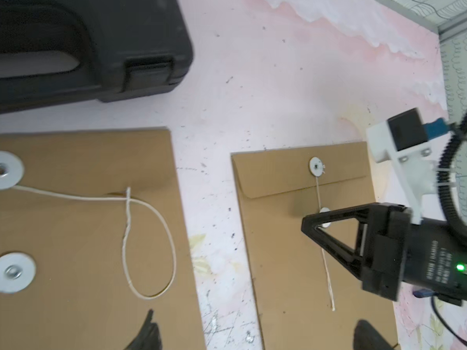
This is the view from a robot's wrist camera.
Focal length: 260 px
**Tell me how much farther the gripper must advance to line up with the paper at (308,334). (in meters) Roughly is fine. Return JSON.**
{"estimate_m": 0.14}

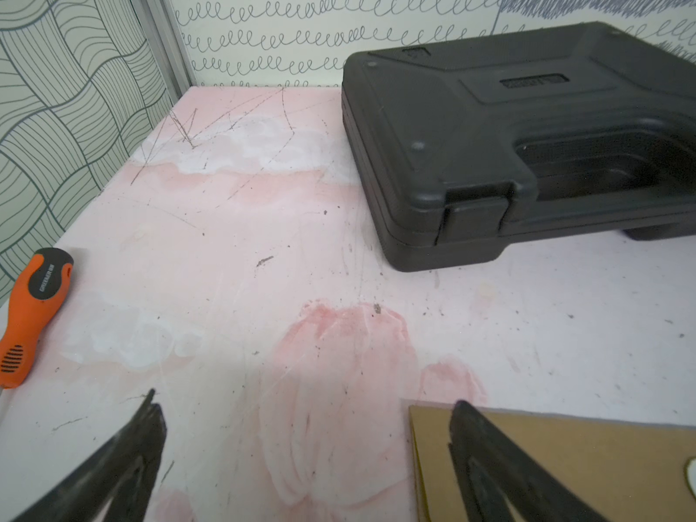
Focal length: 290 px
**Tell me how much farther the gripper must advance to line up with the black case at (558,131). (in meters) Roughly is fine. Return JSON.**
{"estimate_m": 0.12}

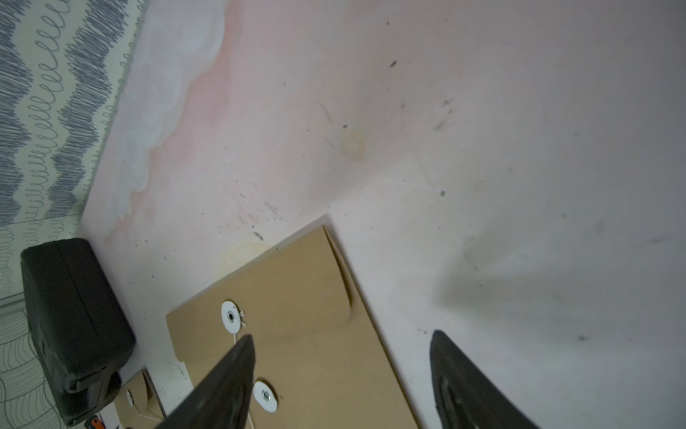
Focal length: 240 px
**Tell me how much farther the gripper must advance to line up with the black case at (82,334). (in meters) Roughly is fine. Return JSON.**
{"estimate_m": 0.14}

